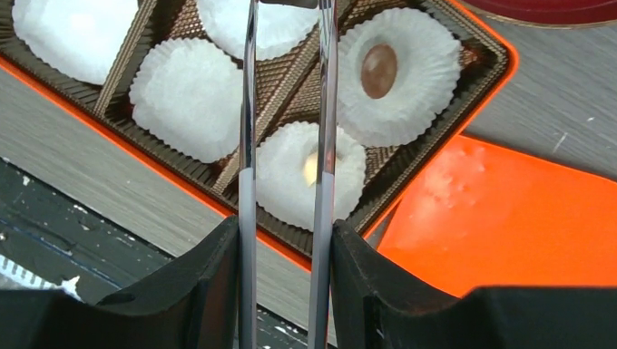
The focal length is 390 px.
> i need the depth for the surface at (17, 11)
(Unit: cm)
around 28.2 centimetres
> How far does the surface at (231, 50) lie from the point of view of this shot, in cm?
around 28.6 centimetres
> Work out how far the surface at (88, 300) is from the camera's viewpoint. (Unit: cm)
around 39.6 centimetres
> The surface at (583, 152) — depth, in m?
around 0.299 metres
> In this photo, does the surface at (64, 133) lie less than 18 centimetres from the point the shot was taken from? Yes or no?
no
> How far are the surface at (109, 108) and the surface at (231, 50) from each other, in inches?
around 3.9 inches
